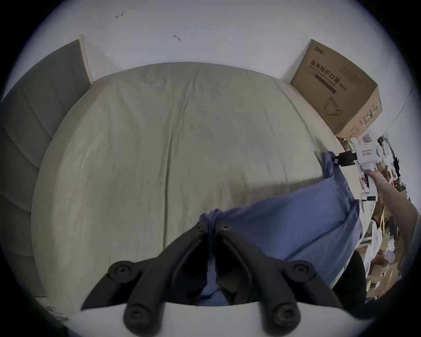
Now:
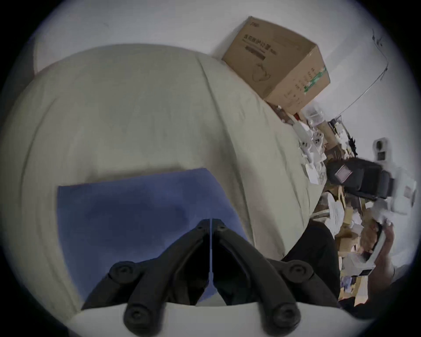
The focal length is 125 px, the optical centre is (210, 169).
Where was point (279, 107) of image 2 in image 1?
[344, 139]
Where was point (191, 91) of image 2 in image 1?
[306, 145]
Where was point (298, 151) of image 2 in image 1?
[359, 187]
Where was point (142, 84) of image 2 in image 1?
[276, 138]
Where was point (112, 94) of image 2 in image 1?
[262, 150]
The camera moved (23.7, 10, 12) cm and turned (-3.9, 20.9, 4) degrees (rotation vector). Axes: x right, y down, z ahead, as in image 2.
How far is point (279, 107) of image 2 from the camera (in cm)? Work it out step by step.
Match in image 1: (344, 139)
Lens distortion: too large to triangulate
Depth by eye ≈ 70.0 cm
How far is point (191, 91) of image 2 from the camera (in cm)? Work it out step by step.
Match in image 1: (306, 145)
Lens distortion: too large to triangulate
Depth by eye ≈ 31.4 cm
